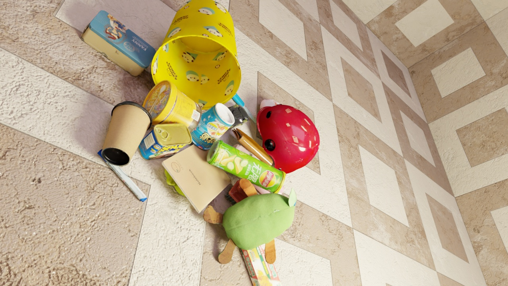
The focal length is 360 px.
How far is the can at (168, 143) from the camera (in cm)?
88.2
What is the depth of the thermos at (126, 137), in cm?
80.7
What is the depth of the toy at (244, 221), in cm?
92.5
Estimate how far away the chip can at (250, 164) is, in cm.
99.8
